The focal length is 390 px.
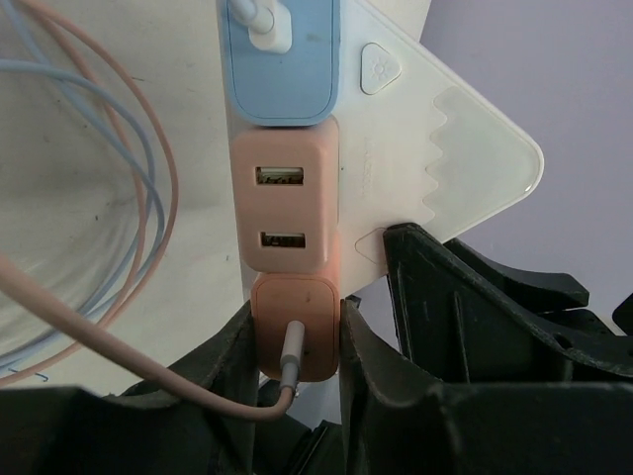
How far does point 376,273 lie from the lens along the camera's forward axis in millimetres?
155

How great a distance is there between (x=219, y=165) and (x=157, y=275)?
75 millimetres

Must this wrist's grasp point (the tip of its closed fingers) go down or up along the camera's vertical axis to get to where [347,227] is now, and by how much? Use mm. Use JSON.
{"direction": "up", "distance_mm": 30}

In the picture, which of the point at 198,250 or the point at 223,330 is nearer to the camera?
the point at 223,330

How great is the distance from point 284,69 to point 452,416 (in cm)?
8.9

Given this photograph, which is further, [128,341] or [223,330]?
[128,341]

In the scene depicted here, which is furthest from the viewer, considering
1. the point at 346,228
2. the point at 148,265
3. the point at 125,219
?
the point at 148,265

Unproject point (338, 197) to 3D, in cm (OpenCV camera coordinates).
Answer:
(0.6, -1.5, 13.6)

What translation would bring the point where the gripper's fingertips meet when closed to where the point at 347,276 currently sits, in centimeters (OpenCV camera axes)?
(1.8, -1.0, 0.6)

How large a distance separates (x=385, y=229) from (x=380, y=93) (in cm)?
4.9

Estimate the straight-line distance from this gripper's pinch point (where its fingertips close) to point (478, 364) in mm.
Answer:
78

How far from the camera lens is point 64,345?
187mm

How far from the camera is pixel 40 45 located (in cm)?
13.5

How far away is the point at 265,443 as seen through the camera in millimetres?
367

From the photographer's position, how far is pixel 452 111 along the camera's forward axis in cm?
12.5

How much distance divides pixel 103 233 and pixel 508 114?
19.68 inches

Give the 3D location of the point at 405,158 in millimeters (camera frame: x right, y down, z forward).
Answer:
(28, -28, 132)

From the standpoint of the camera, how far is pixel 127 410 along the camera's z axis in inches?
1.58

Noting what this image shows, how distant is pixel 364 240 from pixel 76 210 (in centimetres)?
12.6

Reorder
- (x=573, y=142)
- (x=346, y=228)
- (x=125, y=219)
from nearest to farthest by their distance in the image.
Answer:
(x=346, y=228) → (x=125, y=219) → (x=573, y=142)

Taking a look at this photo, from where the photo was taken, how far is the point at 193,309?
0.874ft

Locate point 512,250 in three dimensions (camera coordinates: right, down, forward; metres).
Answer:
(0.262, 0.014, 0.530)

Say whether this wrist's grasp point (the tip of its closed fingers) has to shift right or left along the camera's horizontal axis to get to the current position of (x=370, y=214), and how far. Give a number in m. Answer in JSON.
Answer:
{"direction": "right", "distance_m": 0.026}

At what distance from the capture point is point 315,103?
10.0cm

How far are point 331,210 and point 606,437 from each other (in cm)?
9.2

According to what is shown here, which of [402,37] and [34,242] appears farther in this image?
[34,242]

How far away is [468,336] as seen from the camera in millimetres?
155
